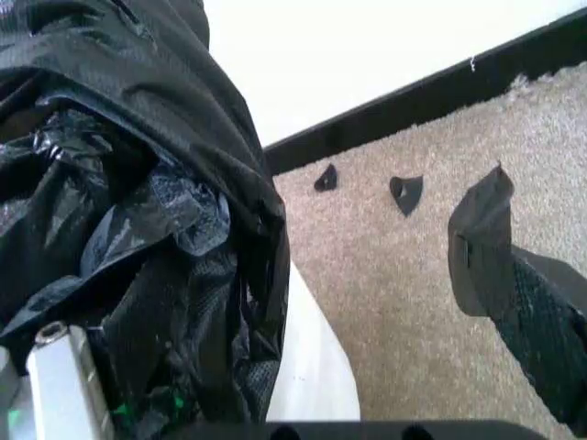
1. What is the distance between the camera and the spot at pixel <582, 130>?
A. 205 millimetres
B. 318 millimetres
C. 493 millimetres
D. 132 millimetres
B
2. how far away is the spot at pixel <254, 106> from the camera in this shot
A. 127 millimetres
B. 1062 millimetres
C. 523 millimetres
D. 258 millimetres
C
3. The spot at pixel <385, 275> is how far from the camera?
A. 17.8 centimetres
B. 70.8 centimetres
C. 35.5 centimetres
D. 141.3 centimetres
C
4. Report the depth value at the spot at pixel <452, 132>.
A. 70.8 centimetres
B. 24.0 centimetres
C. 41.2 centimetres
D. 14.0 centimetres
C
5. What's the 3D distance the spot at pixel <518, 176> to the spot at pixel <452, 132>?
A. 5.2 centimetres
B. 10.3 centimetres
B
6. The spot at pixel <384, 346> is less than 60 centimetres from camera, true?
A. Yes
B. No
A
